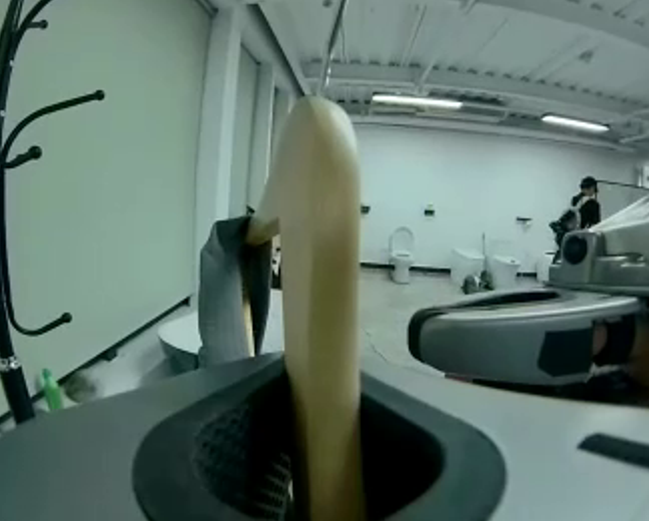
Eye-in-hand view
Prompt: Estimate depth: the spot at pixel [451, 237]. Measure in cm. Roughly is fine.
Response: 480 cm

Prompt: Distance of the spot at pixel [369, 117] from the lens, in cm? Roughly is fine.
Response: 430 cm

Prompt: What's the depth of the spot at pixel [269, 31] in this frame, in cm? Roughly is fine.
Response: 225 cm

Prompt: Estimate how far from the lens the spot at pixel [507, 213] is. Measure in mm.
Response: 4646 mm

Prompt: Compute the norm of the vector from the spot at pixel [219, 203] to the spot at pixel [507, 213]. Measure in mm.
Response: 4675 mm

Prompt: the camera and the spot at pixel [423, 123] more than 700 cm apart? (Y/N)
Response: N

